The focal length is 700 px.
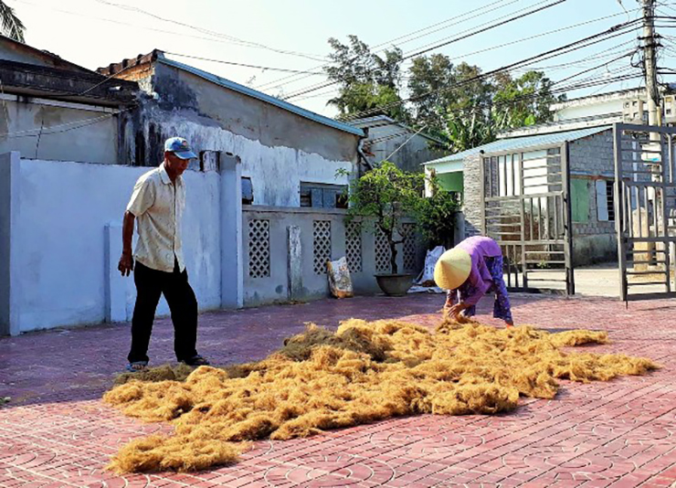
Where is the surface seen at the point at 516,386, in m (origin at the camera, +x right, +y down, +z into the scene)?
(1.18, 0.93, 4.59)

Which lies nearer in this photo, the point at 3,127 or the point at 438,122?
the point at 3,127

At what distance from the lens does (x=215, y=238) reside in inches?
466

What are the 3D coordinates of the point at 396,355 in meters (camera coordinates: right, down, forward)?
(0.47, 0.90, 5.68)

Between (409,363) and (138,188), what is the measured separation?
102 inches

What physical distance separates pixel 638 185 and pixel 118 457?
8779mm

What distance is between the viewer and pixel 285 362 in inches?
209

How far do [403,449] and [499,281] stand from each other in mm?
4325

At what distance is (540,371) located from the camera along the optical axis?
4.97m

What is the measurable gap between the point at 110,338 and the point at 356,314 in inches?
146

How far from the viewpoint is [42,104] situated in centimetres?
1324

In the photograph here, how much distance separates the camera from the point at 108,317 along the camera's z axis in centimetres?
998

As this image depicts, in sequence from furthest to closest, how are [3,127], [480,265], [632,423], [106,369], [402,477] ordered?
[3,127], [480,265], [106,369], [632,423], [402,477]

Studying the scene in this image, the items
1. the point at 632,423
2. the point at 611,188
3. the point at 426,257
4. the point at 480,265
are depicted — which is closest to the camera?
the point at 632,423

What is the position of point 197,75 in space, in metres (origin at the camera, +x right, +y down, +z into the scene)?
(-3.10, -3.73, 15.42)

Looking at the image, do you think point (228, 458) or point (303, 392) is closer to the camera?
point (228, 458)

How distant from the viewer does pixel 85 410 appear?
4.36 metres

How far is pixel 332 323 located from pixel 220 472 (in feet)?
20.7

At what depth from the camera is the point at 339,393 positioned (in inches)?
171

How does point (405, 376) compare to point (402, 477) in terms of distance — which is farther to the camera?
point (405, 376)

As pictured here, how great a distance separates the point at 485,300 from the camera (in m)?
12.2

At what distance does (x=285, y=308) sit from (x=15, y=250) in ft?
14.7

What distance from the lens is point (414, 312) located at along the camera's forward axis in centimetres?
1033
